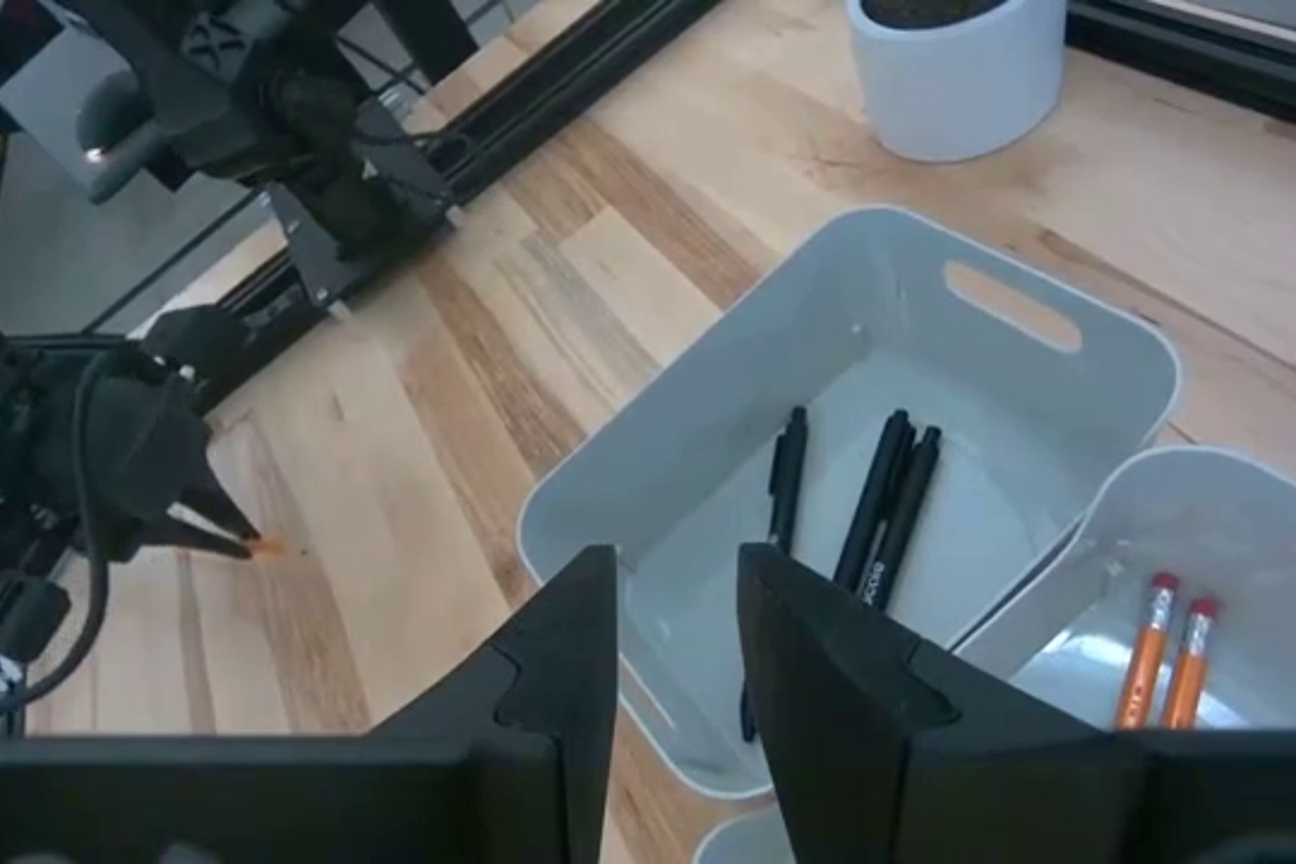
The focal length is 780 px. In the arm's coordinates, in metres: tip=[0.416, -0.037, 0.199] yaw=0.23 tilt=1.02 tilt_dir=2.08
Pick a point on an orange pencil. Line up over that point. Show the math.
Orange pencil: at (1141, 680)
Where the gripper would land: (878, 804)
Offset right in the picture ≈ 0.089 m
Offset up in the picture ≈ 0.029 m
Picture right, in the arm's axes = (cos(yaw), sin(yaw)) = (cos(0.23), sin(0.23)) = (0.974, 0.228)
Picture up, in the arm's axes = (-sin(yaw), cos(yaw)) = (-0.228, 0.974)
Move = offset right × picture right + offset up × picture up = 0.089 × (0.974, 0.228) + 0.029 × (-0.228, 0.974) = (0.080, 0.049) m
New position = tip + move = (0.416, -0.037) + (0.080, 0.049) = (0.496, 0.012) m
Length of the move = √(0.080² + 0.049²) = 0.094 m
Lined up to begin with (within 0.02 m)? 0.094 ≥ 0.02, so no
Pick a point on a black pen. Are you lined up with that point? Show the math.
Black pen: at (788, 452)
Where the gripper would land: (878, 804)
Offset right in the picture ≈ -0.011 m
Offset up in the picture ≈ 0.141 m
Picture right, in the arm's axes = (cos(yaw), sin(yaw)) = (cos(0.23), sin(0.23)) = (0.974, 0.228)
Picture up, in the arm's axes = (-sin(yaw), cos(yaw)) = (-0.228, 0.974)
Move = offset right × picture right + offset up × picture up = -0.011 × (0.974, 0.228) + 0.141 × (-0.228, 0.974) = (-0.043, 0.135) m
New position = tip + move = (0.416, -0.037) + (-0.043, 0.135) = (0.373, 0.098) m
Length of the move = √((-0.043)² + 0.135²) = 0.142 m
Lined up (within 0.02 m)? 0.142 ≥ 0.02, so no
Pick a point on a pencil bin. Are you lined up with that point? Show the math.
Pencil bin: at (896, 320)
Where the gripper would land: (878, 804)
Offset right in the picture ≈ 0.045 m
Offset up in the picture ≈ 0.186 m
Picture right, in the arm's axes = (cos(yaw), sin(yaw)) = (cos(0.23), sin(0.23)) = (0.974, 0.228)
Picture up, in the arm's axes = (-sin(yaw), cos(yaw)) = (-0.228, 0.974)
Move = offset right × picture right + offset up × picture up = 0.045 × (0.974, 0.228) + 0.186 × (-0.228, 0.974) = (0.001, 0.191) m
New position = tip + move = (0.416, -0.037) + (0.001, 0.191) = (0.417, 0.154) m
Length of the move = √(0.001² + 0.191²) = 0.191 m
Lined up (within 0.02 m)? 0.191 ≥ 0.02, so no
